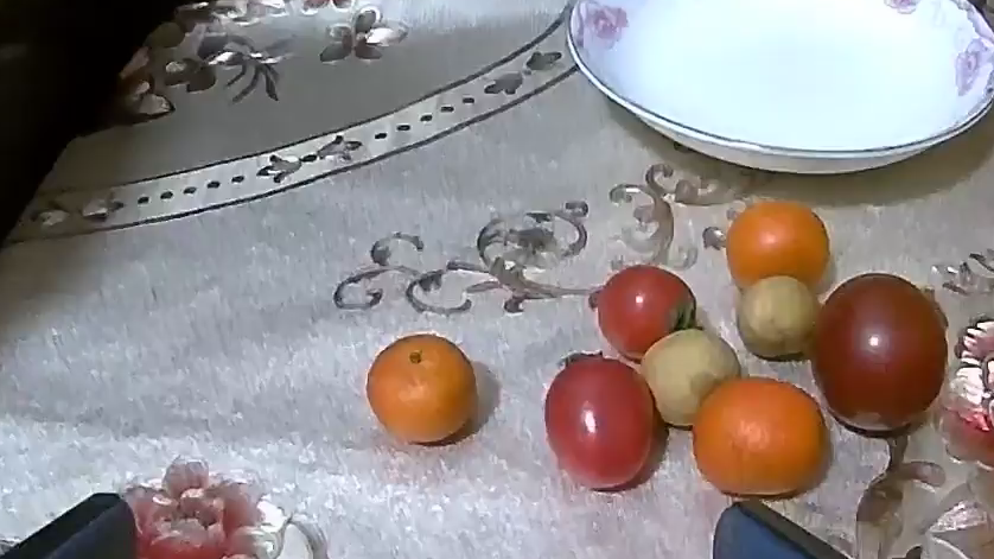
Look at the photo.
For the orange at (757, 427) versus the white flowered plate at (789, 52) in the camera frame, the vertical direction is down.
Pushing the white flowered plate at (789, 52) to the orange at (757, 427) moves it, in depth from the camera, closer
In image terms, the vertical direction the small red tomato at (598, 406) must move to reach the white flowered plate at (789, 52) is up.
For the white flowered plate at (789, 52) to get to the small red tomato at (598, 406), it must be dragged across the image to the left.
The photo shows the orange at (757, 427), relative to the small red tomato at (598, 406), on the right.
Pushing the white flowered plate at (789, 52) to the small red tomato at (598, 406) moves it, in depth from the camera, closer
